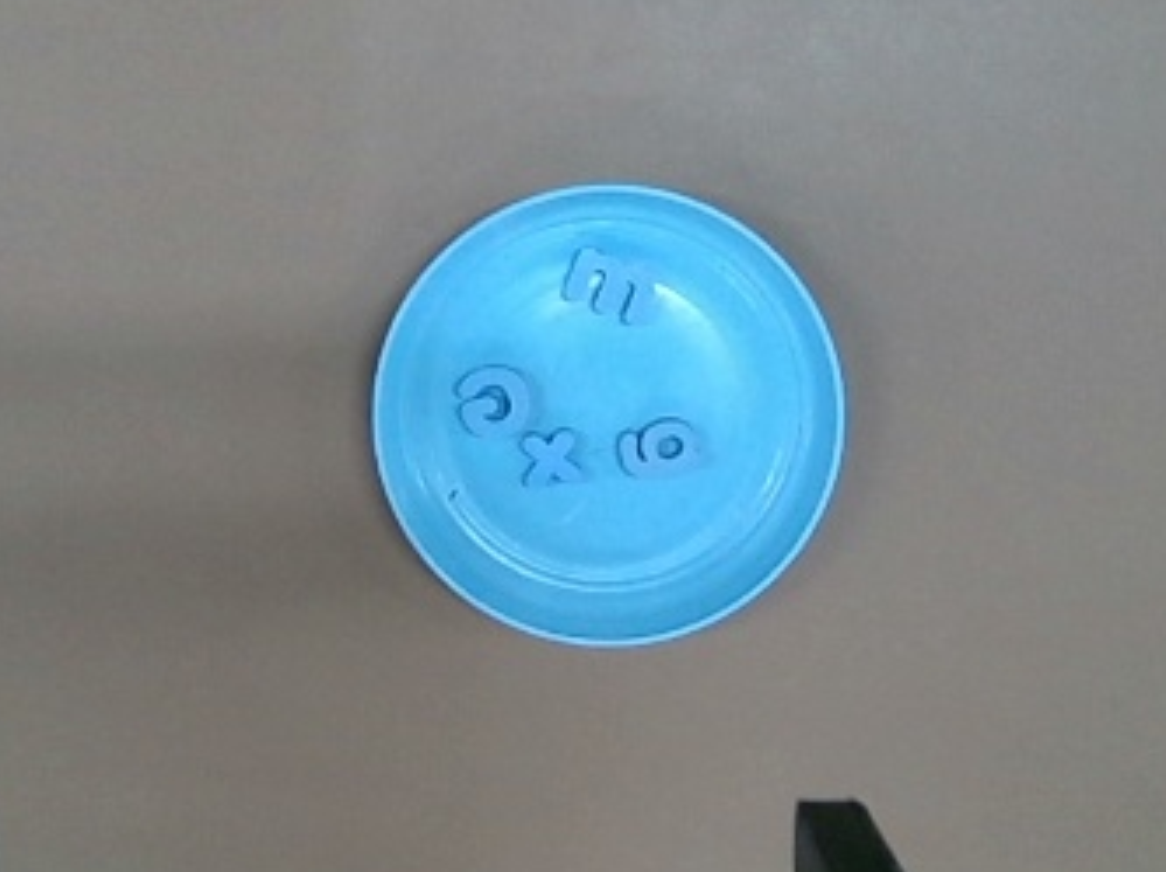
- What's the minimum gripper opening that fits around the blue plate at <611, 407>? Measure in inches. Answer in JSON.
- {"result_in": 7.7}
